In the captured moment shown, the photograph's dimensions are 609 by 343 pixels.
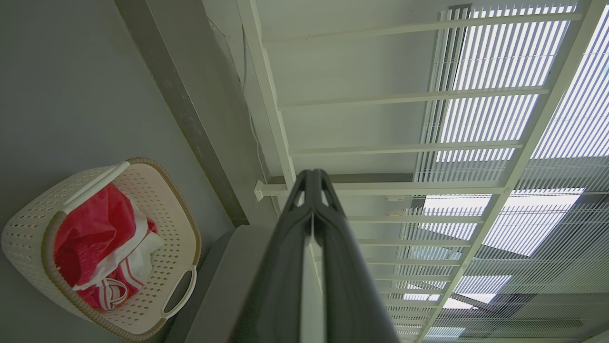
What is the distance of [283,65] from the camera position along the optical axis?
0.940 metres

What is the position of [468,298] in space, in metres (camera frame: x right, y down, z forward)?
(1.221, 1.001, 1.644)

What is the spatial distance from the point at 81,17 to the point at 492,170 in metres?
1.482

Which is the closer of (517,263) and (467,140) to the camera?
(467,140)

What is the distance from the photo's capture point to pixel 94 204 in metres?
0.369

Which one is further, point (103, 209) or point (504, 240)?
point (504, 240)

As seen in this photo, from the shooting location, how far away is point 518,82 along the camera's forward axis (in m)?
0.806

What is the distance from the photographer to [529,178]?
1.068 m

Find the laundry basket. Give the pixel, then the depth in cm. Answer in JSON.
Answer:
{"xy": [166, 210], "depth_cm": 49.9}

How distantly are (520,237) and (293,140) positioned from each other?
140.9 centimetres

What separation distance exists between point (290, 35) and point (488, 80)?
2.431 ft

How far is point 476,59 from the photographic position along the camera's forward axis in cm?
78.7

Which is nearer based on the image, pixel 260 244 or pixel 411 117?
pixel 260 244

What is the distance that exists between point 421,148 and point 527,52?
0.486 meters

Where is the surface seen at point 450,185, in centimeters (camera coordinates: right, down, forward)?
(58.7, 8.9, 90.9)

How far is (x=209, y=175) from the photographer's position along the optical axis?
2.615 feet

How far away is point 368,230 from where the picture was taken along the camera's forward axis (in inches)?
49.01

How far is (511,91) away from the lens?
2.113 ft
